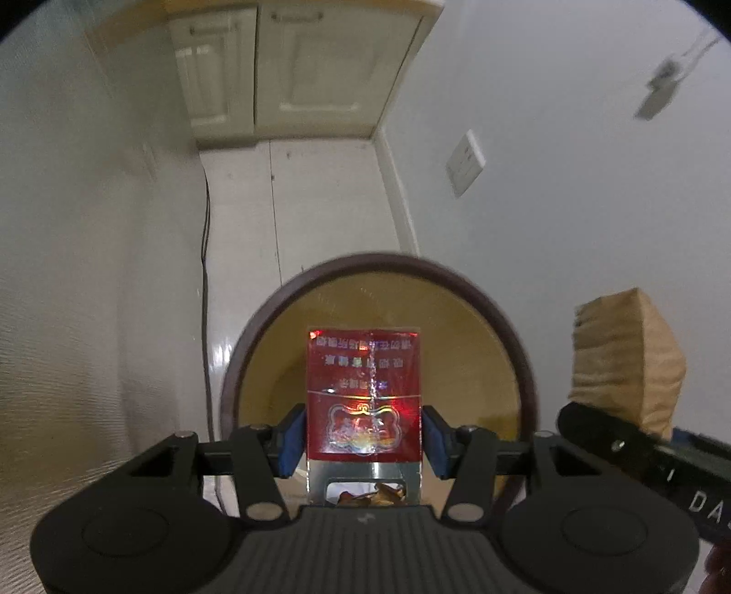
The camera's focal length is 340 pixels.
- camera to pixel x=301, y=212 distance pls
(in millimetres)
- 823 millimetres
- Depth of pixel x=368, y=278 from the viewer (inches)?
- 10 inches
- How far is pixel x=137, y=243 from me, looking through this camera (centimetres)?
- 37 centimetres
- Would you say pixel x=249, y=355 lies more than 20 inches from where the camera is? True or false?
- False
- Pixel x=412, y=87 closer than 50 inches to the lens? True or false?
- True
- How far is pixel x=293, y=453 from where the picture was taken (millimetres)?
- 109 millimetres
